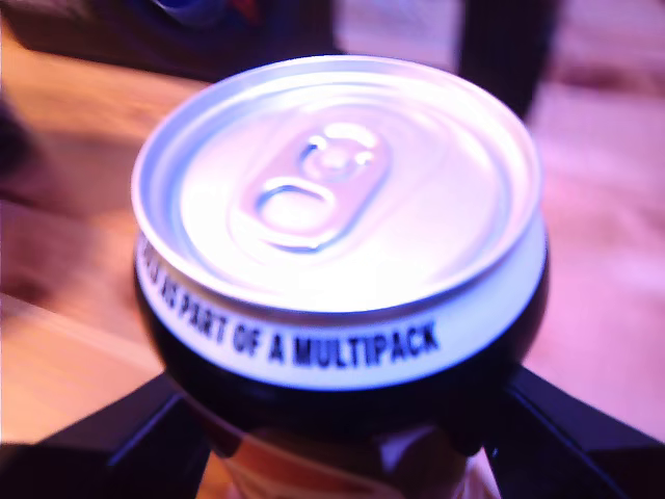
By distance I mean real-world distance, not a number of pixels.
distance from the spot at pixel (8, 454) to the spot at pixel (540, 477):
88 mm
3D distance between the spot at pixel (161, 378) and the spot at pixel (213, 467):
76 mm
the spot at pixel (161, 378) depth from viewpoint:
103 mm
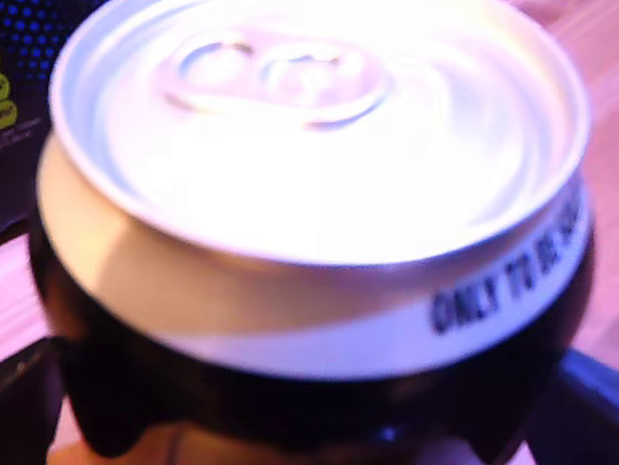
distance from the spot at pixel (272, 137) to the spot at pixel (113, 319):
22 mm
3D distance between the spot at pixel (32, 7) and the spot at pixel (274, 74):
123 mm
the spot at pixel (32, 7) depth from viewpoint:
171 mm
